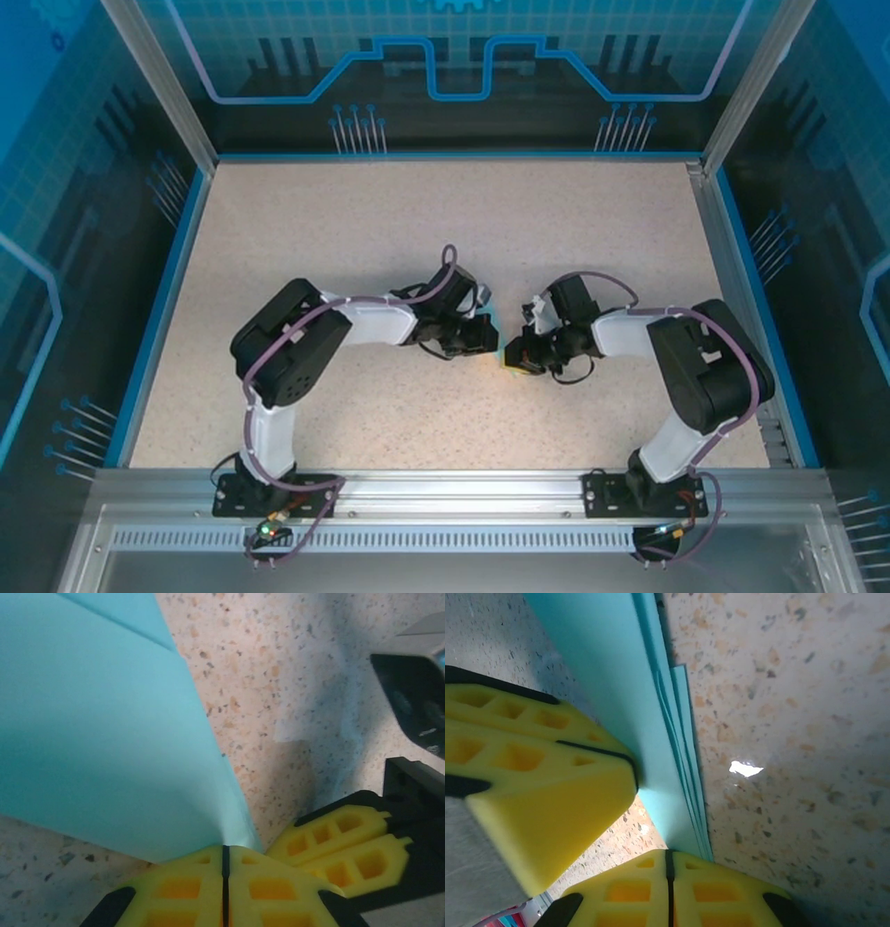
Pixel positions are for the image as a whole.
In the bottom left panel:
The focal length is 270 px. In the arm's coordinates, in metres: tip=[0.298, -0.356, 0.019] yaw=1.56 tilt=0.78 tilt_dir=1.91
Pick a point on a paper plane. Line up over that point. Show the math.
Paper plane: at (104, 732)
Where the gripper would land: (212, 850)
Offset right in the picture ≈ -0.036 m
Offset up in the picture ≈ 0.047 m
Picture right, in the arm's axes = (cos(yaw), sin(yaw)) = (cos(1.56), sin(1.56)) = (0.011, 1.000)
Picture up, in the arm's axes = (-sin(yaw), cos(yaw)) = (-1.000, 0.011)
Move = offset right × picture right + offset up × picture up = -0.036 × (0.011, 1.000) + 0.047 × (-1.000, 0.011) = (-0.047, -0.035) m
Goal = tip + move = (0.298, -0.356) + (-0.047, -0.035) = (0.251, -0.391) m
Distance to move = √((-0.047)² + (-0.035)²) = 0.059 m
Lined up before the move (within 0.02 m)? 0.059 ≥ 0.02, so no
